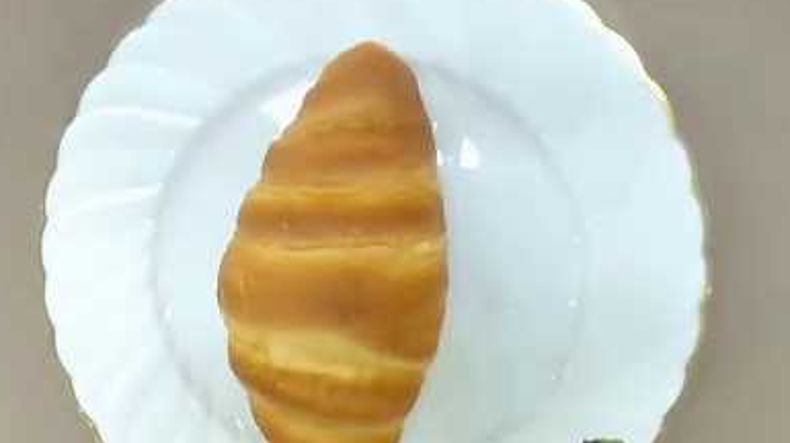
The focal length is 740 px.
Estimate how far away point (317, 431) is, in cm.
22.0
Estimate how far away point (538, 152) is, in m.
0.225
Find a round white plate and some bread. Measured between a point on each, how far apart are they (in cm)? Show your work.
Round white plate: at (585, 126), depth: about 21.8 cm
Bread: at (335, 271), depth: about 20.3 cm
Gap in the image plane: about 8.9 cm
Depth gap = 21.8 - 20.3 = 1.5 cm
Distance = sqrt(gap in the image plane^2 + depth gap^2) = sqrt(8.9^2 + 1.5^2) = 9.0 cm
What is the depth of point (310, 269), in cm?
20.4
